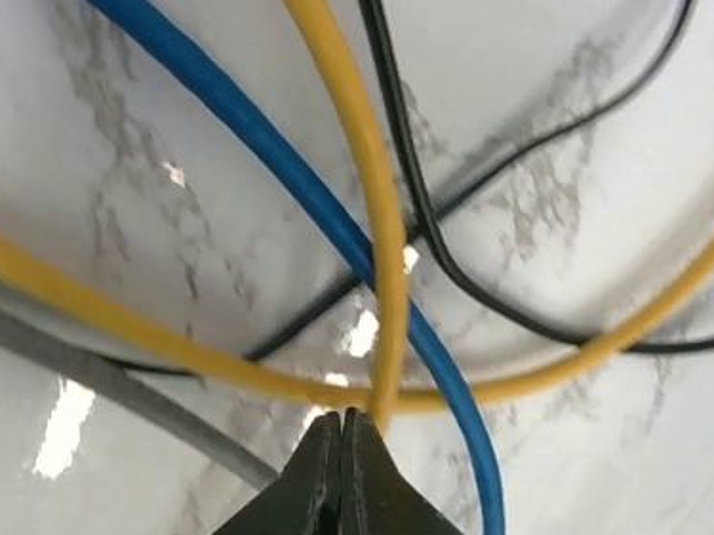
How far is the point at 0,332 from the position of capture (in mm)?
127

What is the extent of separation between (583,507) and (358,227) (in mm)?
143

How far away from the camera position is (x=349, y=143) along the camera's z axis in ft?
0.459

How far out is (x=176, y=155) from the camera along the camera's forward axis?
0.136m

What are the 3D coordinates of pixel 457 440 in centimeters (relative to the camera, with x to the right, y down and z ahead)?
(2.7, 4.7, 19.9)

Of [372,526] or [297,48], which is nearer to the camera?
[372,526]

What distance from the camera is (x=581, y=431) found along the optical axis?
0.221 m

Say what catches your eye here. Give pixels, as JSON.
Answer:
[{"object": "yellow cable", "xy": [328, 44]}, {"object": "black cord", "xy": [473, 290]}, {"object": "blue cable", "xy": [206, 90]}]

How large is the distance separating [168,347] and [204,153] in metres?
0.037

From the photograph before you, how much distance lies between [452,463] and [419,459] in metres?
0.011

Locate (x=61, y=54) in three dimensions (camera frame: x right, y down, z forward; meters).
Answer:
(-0.047, -0.034, 0.122)

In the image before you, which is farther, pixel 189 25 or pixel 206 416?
pixel 206 416

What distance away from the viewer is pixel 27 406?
0.465 feet

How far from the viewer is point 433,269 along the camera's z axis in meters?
0.172

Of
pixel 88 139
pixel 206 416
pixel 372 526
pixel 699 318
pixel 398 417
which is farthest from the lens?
pixel 699 318

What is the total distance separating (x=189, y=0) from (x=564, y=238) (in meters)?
0.105

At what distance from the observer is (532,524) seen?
0.754ft

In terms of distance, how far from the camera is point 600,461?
232mm
